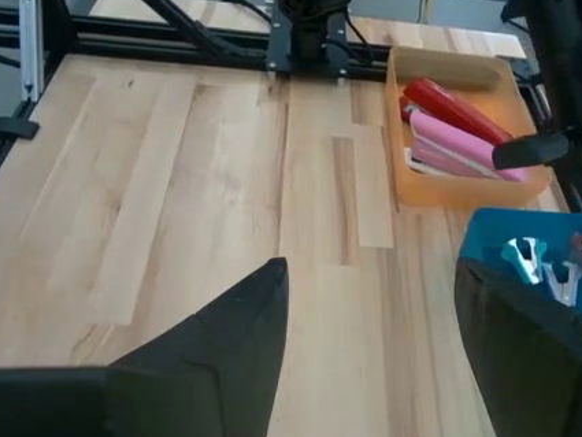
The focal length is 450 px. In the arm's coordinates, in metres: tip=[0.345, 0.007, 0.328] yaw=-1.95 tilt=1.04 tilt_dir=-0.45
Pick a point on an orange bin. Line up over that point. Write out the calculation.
Orange bin: pixel (449, 186)
Spot straight below the gripper: below the picture
Gap right in the picture ≈ 0.164 m
Gap up in the picture ≈ 0.296 m
Picture right, in the arm's axes = (cos(yaw), sin(yaw)) = (cos(-1.95), sin(-1.95)) = (-0.370, -0.929)
Picture up, in the arm's axes = (-sin(yaw), cos(yaw)) = (0.929, -0.370)
Move = gap right · picture right + gap up · picture up = 0.164 · (-0.370, -0.929) + 0.296 · (0.929, -0.370) = (0.214, -0.262) m
Goal = tip + move = (0.345, 0.007) + (0.214, -0.262) = (0.559, -0.255) m
Distance to move = √(0.214² + (-0.262)²) = 0.338 m
Lined up to begin with (within 0.02 m)? 0.338 ≥ 0.02, so no
